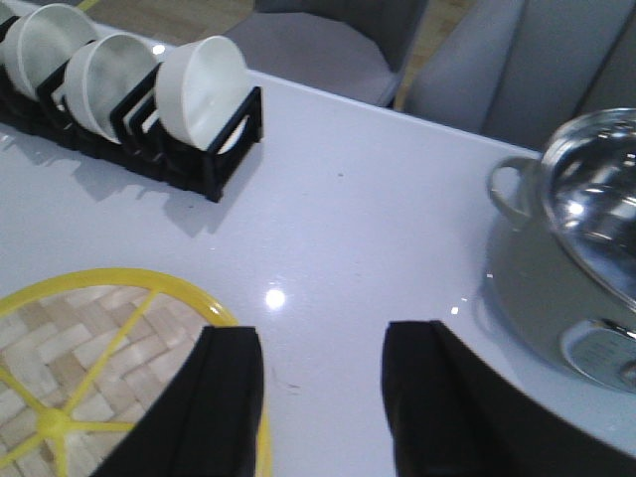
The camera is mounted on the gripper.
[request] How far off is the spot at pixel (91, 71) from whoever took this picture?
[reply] 51.5 cm
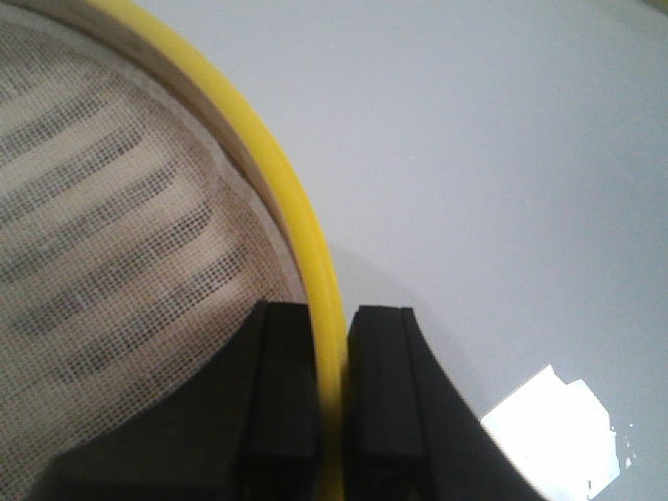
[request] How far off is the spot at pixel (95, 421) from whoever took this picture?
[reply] 14.5 cm
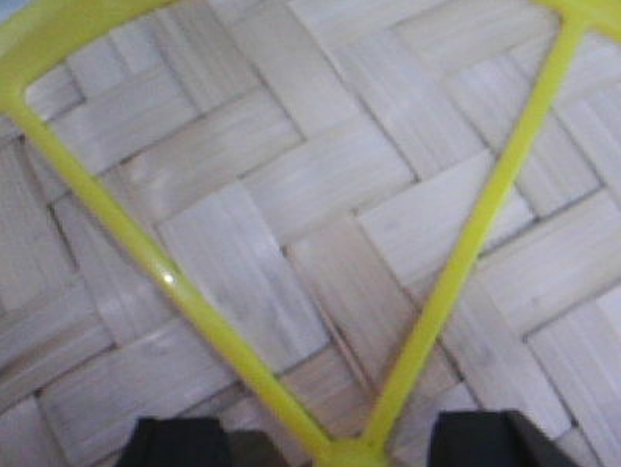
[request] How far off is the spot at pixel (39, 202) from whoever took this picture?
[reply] 14.4 cm
